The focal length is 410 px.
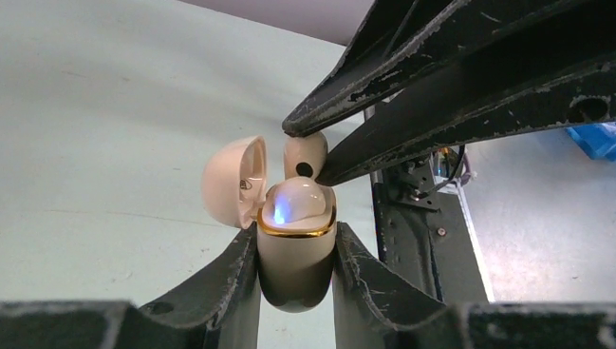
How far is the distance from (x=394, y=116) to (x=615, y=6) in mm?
63

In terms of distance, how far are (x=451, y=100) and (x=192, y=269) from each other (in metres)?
0.317

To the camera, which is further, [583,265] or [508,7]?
[583,265]

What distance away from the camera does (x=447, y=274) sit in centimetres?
45.3

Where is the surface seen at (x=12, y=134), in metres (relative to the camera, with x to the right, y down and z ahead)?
(-0.306, -0.041, 0.417)

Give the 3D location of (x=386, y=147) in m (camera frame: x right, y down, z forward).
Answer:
(0.024, -0.008, 0.125)

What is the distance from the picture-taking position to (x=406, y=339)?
1.73 inches

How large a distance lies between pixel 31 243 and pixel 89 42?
314 mm

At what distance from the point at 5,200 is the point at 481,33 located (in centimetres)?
42.1

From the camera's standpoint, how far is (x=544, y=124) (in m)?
0.112

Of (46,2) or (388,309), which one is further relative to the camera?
(46,2)

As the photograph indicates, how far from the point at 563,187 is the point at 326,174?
63.5 cm

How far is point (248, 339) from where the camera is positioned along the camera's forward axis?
10.4 centimetres

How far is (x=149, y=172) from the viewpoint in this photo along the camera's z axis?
0.435m

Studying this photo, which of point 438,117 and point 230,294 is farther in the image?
point 438,117

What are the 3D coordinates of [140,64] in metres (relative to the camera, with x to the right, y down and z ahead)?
(-0.225, -0.148, 0.549)

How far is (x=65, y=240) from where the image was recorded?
361mm

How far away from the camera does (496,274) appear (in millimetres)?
476

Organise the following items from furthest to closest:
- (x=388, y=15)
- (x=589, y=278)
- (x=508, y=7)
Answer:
1. (x=589, y=278)
2. (x=388, y=15)
3. (x=508, y=7)

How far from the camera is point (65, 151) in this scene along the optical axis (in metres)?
0.422

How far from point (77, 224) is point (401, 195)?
35.6cm

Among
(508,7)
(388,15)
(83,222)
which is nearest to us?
(508,7)

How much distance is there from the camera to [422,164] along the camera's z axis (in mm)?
549
